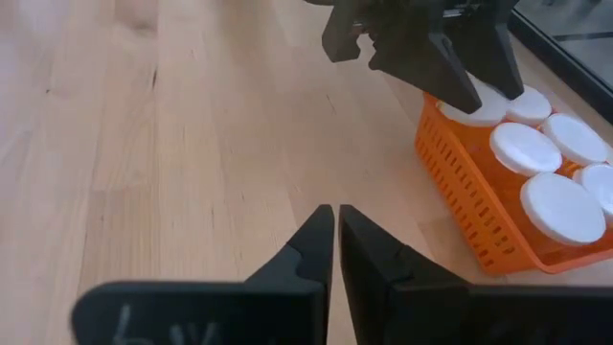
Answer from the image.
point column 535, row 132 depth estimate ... 8.8in
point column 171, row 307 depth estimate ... 1.3in
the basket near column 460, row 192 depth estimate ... 9.2in
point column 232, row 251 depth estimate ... 8.2in
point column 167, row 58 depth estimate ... 12.4in
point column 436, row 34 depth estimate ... 8.1in
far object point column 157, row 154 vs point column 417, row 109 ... point column 417, row 109
